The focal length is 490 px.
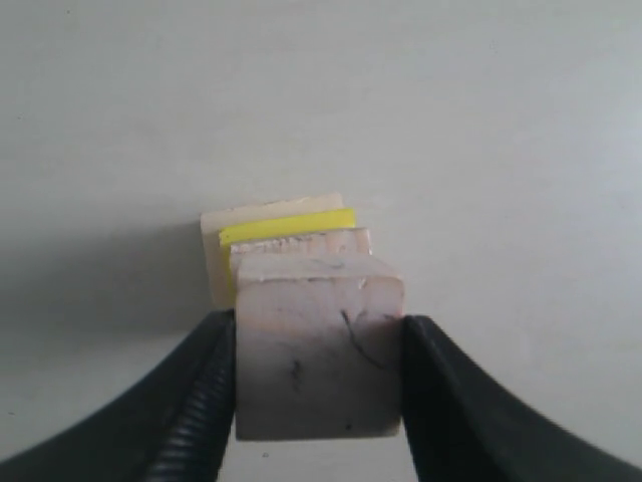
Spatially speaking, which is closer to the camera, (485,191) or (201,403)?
(201,403)

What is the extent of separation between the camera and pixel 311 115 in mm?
360

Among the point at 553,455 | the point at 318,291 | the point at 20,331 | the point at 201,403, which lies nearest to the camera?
the point at 553,455

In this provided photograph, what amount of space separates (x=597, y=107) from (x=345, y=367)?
15.13 inches

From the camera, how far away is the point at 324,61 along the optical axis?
363 millimetres

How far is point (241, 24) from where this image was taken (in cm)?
35.6

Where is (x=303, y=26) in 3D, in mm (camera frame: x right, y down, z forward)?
(-11, -140, 362)

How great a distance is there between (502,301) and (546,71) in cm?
18.0

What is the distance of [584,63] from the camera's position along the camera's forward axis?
0.389 m

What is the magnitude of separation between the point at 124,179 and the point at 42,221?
5.9 centimetres

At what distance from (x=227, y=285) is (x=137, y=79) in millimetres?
171

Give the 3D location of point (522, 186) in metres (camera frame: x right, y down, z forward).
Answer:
(0.155, -0.025, 0.380)

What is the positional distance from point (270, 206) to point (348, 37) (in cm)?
16.3

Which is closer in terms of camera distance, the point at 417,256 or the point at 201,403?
the point at 201,403

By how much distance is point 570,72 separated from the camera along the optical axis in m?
0.388

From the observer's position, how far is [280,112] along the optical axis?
357mm

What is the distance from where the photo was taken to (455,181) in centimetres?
37.3

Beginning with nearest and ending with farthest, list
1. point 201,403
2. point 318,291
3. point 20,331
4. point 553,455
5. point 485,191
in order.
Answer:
point 553,455 < point 201,403 < point 318,291 < point 20,331 < point 485,191

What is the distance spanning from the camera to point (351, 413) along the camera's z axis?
0.076 metres

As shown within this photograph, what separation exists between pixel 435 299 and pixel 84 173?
0.264 meters

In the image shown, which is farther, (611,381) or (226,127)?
(611,381)

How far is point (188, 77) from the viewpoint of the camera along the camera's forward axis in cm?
34.9

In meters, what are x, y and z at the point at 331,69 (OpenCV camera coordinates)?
(0.009, -0.109, 0.363)
